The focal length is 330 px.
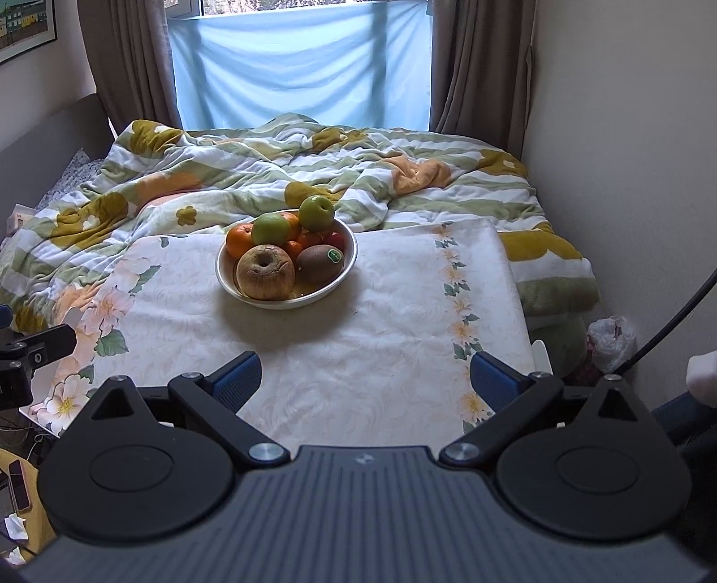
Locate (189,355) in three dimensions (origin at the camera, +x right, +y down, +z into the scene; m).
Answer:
(-0.209, 0.097, 0.356)

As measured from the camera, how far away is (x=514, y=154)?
4.339ft

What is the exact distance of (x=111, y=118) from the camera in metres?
1.237

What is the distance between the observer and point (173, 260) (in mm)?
480

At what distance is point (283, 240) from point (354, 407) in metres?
0.224

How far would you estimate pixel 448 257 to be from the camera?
480mm

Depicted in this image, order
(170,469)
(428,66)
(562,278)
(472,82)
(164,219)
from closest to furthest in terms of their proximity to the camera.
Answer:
(170,469), (562,278), (164,219), (472,82), (428,66)

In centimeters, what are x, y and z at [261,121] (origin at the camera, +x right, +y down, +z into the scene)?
(-51.6, -78.5, 151.8)

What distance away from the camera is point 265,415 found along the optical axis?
30.9 cm

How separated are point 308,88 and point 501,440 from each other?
1.670 metres

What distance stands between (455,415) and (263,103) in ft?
5.354

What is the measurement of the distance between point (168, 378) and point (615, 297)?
994 mm

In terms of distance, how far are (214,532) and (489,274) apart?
18.15 inches

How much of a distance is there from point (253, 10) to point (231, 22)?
12.1 cm

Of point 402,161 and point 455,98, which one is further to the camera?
point 455,98

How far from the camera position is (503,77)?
1166 millimetres

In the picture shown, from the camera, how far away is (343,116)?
1512 millimetres

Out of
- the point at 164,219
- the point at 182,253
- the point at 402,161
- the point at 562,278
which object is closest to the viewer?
the point at 182,253

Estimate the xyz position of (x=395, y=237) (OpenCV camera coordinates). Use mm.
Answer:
(52, -59, 522)

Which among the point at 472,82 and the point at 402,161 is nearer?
the point at 402,161

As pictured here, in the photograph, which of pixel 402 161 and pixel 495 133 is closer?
pixel 402 161

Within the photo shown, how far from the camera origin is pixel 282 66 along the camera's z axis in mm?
1331

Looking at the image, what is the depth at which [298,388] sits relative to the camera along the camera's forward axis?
13.14 inches
